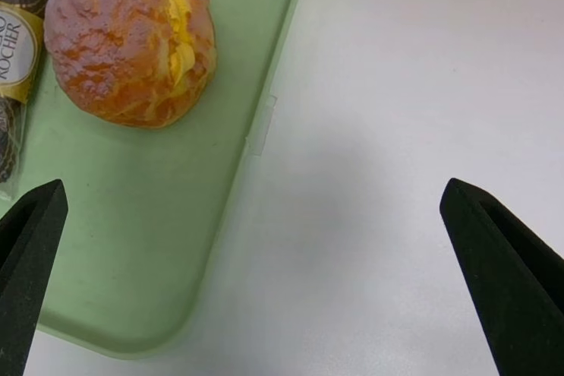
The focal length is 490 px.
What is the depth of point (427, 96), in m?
0.23
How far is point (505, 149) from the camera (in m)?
0.22
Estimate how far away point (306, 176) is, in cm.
23.4
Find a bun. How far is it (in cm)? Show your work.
Location: (130, 39)
Edge pixels: (44, 41), (215, 41)
Apparent size = 215 - 44 = 171 px
Actual size ≈ 7.4 cm
Depth = focal length · actual size / apparent size = 490 · 7.4 / 171 = 21.2 cm
